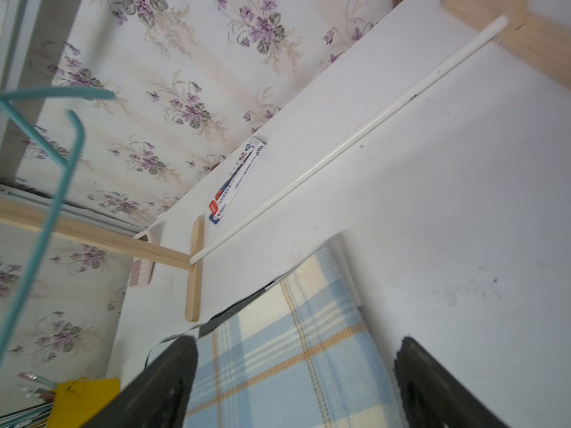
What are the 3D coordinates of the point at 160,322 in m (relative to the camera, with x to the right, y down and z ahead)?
(-0.280, 0.228, 0.548)

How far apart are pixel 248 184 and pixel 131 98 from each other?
312mm

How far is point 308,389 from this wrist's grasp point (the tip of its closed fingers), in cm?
18.7

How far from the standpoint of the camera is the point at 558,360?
16.3 cm

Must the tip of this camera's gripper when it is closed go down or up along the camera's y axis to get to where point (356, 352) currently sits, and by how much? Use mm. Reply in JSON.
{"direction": "down", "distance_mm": 70}

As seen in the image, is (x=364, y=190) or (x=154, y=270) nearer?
(x=364, y=190)

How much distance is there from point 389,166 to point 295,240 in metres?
0.161

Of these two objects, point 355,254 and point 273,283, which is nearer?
point 355,254

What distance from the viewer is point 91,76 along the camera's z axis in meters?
0.484

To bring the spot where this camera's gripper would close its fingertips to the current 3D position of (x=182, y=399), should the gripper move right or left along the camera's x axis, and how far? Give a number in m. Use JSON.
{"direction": "left", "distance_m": 0.041}

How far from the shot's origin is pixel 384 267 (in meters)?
0.262

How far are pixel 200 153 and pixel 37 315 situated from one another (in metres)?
0.576

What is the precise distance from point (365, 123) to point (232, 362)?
35.4 centimetres

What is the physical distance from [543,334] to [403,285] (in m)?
0.100

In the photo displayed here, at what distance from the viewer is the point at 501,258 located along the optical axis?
200mm

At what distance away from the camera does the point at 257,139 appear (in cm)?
51.2

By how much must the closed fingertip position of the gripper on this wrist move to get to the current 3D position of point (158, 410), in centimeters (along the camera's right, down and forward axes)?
(-4.2, 0.6, -2.0)

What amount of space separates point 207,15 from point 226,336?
494mm

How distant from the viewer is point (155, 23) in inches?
16.66

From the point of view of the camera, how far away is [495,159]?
22.6 cm

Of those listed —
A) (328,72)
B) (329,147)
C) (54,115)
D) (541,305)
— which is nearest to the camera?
(541,305)

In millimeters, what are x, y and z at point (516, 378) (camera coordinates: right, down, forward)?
(170, 113, 173)

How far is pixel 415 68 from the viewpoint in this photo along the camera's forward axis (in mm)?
323

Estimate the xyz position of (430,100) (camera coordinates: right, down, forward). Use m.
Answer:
(0.180, -0.131, 0.292)

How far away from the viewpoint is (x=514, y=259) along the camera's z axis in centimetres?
19.4

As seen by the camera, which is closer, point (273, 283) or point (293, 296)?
point (293, 296)

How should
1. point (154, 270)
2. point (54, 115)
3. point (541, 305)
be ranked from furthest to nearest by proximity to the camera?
1. point (154, 270)
2. point (54, 115)
3. point (541, 305)
